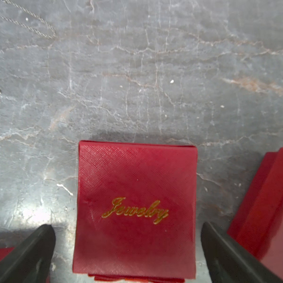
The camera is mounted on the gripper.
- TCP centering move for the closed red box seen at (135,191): right by 0.5 centimeters; up by 1.2 centimeters
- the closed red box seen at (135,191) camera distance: 10.6 centimeters
